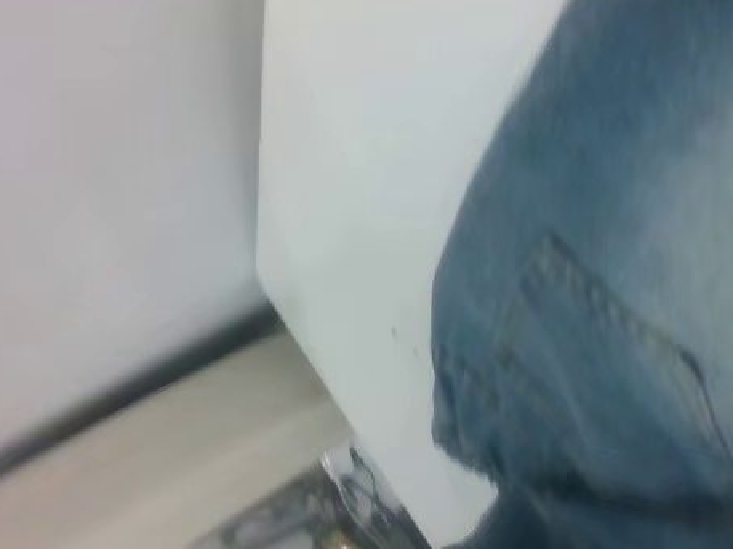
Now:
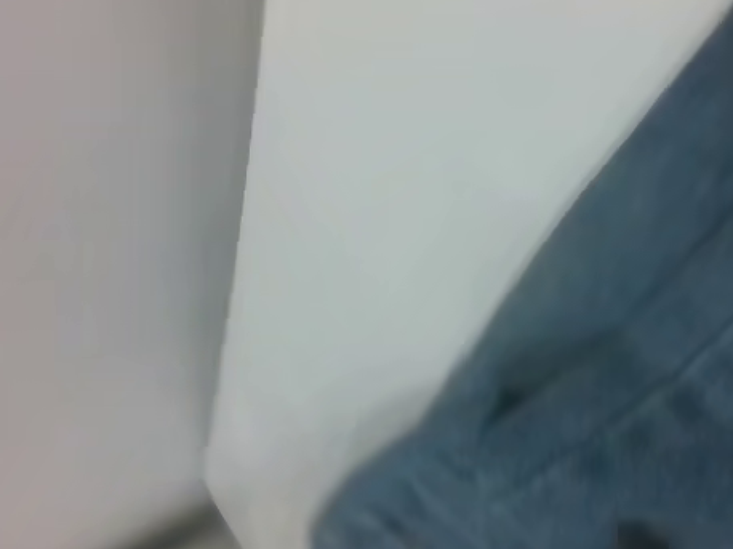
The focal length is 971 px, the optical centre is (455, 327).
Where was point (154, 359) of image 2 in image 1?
[192, 129]
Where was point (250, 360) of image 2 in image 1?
[289, 125]
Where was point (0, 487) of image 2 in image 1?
[51, 265]
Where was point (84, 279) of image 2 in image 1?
[108, 28]
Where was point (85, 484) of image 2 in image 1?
[136, 267]
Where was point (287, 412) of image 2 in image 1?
[329, 177]
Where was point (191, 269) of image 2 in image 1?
[221, 23]
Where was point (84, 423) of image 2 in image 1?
[127, 199]
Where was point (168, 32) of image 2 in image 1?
out of view
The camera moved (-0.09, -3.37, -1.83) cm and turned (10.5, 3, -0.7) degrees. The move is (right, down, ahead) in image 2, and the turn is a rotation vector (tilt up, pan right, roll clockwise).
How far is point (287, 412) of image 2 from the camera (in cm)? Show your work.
In image 1: (329, 177)
Lens distortion: small
With the camera's turn undone = (329, 177) rotated by (-10.5, -3, 0.7) degrees = (279, 354)
Parallax in y = 354 - 412 = -58 px
Pixels from centre = 354 - 327 = 27 px
Depth = (focal length * move down - pixels from centre * move ahead) / parallax = (971 * (-3.37) - 27 * (-1.83)) / (-58) = (-3272.27 - (-49.41)) / (-58) = -3222.86 / (-58) = 55.6 cm
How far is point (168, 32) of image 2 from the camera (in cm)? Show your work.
In image 1: out of view, so can't triangulate
Depth by eye ≈ 37.9 cm
